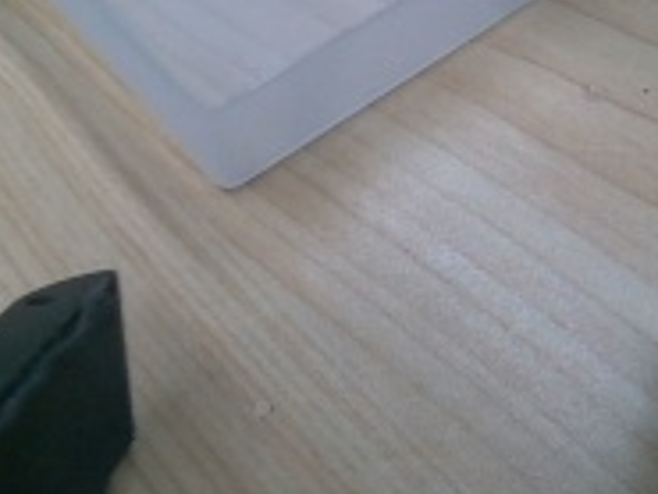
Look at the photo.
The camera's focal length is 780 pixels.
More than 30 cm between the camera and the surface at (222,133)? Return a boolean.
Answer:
false
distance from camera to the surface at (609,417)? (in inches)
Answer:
3.9
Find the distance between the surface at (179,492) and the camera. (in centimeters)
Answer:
9.7
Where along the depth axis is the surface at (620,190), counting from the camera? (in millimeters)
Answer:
117
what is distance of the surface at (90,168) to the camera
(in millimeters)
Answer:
123
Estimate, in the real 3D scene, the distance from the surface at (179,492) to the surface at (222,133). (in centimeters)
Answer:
4.8
